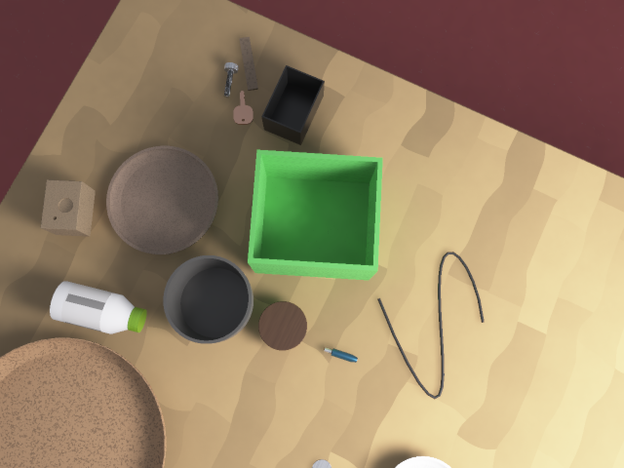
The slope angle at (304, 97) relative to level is 0°.
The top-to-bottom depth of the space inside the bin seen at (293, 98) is 4.8 cm.
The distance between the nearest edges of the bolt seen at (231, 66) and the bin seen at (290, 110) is 6.1 cm.
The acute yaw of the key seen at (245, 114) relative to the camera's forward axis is 6°.
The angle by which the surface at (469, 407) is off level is 0°.
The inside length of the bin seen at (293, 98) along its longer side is 7.4 cm.
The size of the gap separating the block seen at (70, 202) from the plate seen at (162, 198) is 2.0 cm.
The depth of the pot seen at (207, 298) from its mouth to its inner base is 6.4 cm.
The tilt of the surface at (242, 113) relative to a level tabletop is 0°.
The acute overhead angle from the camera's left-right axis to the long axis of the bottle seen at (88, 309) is 14°.
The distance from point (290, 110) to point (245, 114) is 6.2 cm.
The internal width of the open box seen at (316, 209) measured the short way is 12.4 cm.
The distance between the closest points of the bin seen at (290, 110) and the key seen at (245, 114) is 2.0 cm.
